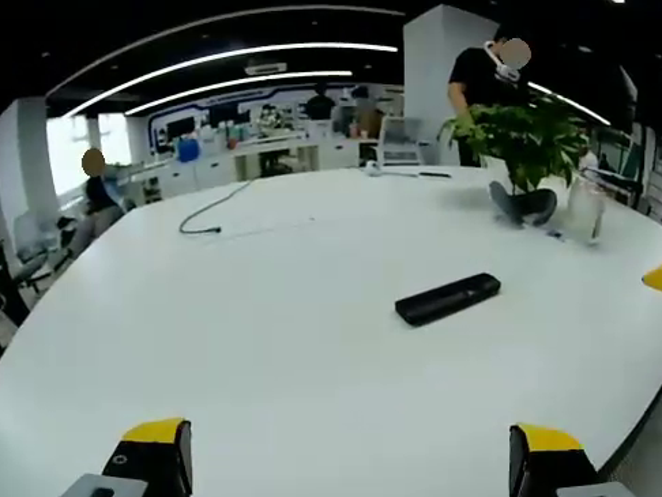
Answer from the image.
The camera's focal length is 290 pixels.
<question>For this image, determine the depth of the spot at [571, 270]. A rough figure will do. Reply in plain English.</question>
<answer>Roughly 36 centimetres from the viewpoint.</answer>
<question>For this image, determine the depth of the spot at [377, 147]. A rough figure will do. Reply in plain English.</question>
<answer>Roughly 255 centimetres from the viewpoint.</answer>
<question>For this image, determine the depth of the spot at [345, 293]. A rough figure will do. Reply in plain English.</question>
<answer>Roughly 35 centimetres from the viewpoint.</answer>
